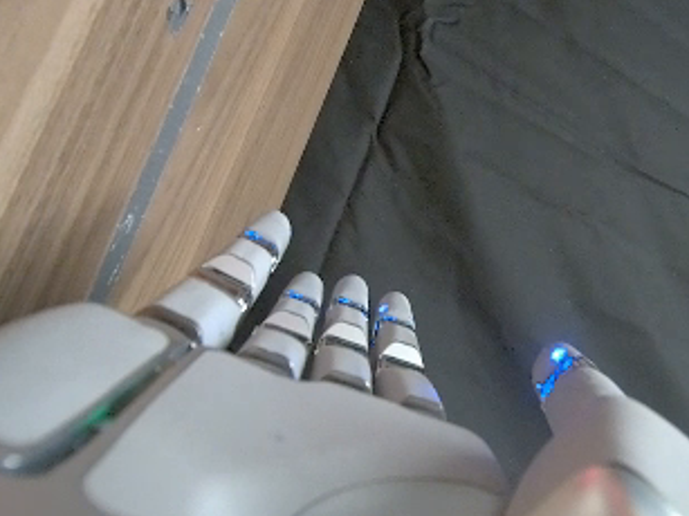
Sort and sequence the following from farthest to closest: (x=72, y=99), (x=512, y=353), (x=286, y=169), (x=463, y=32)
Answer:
1. (x=463, y=32)
2. (x=512, y=353)
3. (x=286, y=169)
4. (x=72, y=99)

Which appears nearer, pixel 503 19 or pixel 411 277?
pixel 411 277

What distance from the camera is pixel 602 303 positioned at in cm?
52.7

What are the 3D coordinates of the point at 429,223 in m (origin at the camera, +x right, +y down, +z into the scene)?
(0.096, -0.035, 0.534)

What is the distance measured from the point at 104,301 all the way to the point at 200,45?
0.114 metres

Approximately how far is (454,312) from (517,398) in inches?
4.34

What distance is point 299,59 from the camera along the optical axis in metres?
0.386

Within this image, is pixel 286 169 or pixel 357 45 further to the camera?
pixel 357 45

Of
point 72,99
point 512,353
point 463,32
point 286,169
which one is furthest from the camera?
point 463,32

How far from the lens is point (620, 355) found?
0.519 m

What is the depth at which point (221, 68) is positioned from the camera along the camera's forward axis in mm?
269

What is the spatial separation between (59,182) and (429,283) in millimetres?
390

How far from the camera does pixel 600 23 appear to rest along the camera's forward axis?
0.573 meters

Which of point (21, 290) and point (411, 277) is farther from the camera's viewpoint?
point (411, 277)

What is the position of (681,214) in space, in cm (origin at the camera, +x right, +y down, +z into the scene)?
(41.2, -5.0, 54.4)

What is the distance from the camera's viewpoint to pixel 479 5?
1.865 ft

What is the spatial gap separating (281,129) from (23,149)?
25.4 cm

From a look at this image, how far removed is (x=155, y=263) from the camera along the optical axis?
0.932ft

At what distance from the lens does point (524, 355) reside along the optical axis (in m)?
0.518

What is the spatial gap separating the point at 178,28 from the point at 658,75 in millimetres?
592

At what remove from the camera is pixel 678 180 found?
54.9 centimetres

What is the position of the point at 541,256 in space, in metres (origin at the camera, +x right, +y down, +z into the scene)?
(0.225, -0.001, 0.532)

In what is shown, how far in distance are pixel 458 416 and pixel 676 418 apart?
26.0cm
